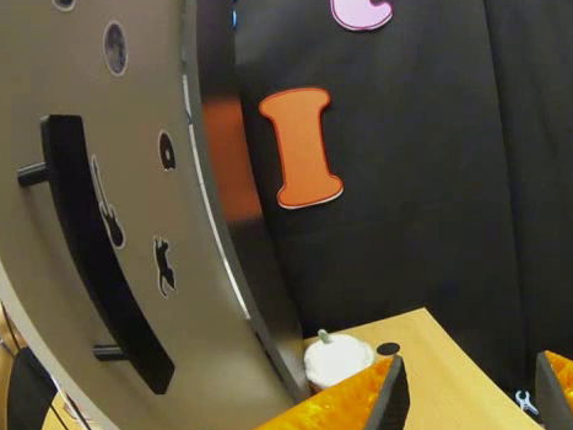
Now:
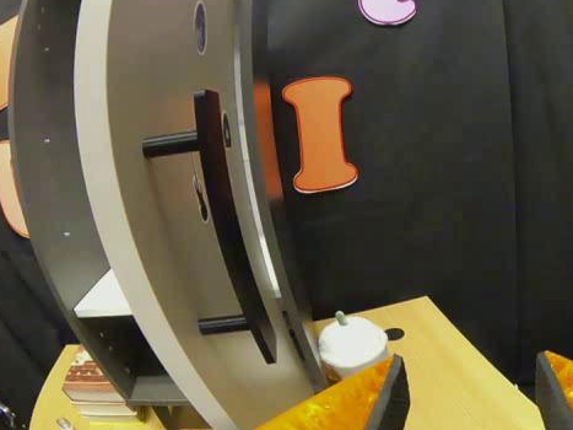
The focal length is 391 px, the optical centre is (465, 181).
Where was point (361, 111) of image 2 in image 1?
[342, 120]
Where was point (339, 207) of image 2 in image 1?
[326, 220]
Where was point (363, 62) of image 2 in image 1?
[341, 70]
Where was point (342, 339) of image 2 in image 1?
[326, 358]
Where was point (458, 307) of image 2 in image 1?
[457, 318]
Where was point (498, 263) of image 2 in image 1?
[499, 270]
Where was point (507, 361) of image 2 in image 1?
[511, 374]
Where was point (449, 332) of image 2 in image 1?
[446, 345]
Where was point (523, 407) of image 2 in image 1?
[521, 424]
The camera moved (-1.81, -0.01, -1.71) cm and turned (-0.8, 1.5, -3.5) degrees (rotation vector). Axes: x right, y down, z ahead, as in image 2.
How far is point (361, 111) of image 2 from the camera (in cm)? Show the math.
In image 1: (342, 120)
Lens distortion: too large to triangulate
Depth ≈ 34.2 cm
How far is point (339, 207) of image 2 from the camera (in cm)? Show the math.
In image 1: (326, 220)
Lens distortion: too large to triangulate
Depth ≈ 34.6 cm
